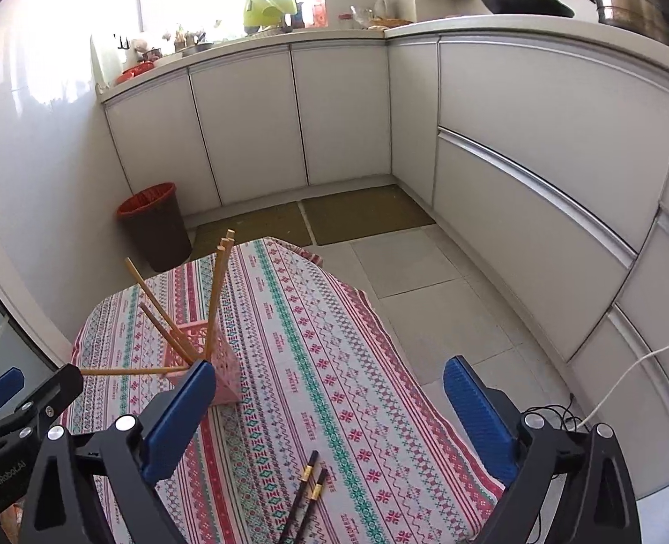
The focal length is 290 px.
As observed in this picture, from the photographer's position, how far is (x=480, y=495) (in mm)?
226

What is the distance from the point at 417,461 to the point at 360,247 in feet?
2.71

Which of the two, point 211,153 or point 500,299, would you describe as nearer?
point 500,299

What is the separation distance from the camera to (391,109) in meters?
1.12

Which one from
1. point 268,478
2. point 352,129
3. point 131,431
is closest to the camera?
point 131,431

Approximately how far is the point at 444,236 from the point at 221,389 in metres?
0.97

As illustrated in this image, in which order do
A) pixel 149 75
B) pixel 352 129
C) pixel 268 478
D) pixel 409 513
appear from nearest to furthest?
pixel 409 513 < pixel 268 478 < pixel 149 75 < pixel 352 129

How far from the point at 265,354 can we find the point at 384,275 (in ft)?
1.90

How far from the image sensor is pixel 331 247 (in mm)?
1055

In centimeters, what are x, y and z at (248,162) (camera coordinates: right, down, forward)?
(-36.5, -47.0, 113.7)

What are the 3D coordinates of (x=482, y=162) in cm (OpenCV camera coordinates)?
(40.9, -30.6, 68.5)

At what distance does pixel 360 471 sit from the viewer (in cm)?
27.3

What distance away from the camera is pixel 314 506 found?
0.794ft

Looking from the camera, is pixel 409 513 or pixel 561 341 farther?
pixel 561 341

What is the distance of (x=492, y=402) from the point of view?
0.248 ft

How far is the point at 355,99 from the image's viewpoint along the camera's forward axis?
1065 mm

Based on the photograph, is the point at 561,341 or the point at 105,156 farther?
the point at 105,156

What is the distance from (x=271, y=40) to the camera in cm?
81.7

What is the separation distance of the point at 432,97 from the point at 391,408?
0.93 metres

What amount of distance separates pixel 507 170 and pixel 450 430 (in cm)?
60.8

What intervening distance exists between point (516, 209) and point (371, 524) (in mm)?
708

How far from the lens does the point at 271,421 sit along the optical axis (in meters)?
0.33

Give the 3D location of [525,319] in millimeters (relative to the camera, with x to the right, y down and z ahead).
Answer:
(546, 129, 685)
